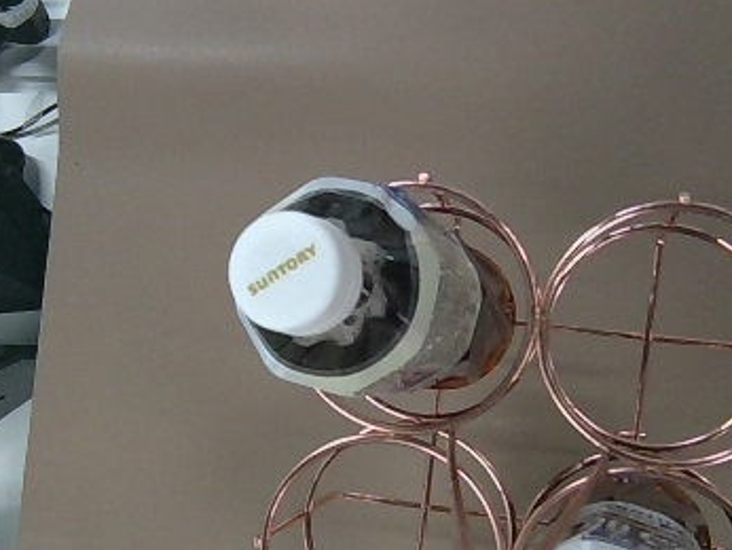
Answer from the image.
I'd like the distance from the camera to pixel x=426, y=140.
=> About 546 millimetres.
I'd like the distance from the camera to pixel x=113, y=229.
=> About 576 millimetres.
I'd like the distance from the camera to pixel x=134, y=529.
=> About 561 millimetres.
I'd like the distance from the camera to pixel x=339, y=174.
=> About 555 millimetres.
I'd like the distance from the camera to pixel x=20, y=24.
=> About 665 millimetres.
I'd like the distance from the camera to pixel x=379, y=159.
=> About 551 millimetres.
